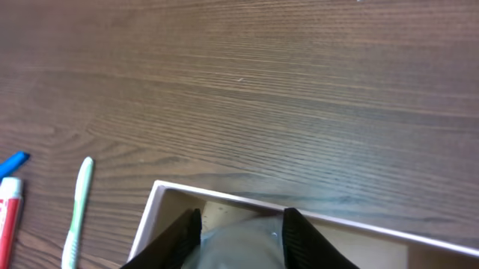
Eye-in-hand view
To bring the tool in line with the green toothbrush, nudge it left.
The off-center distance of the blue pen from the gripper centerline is 276 millimeters to the left.
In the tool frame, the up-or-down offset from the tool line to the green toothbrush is 137 millimeters down.
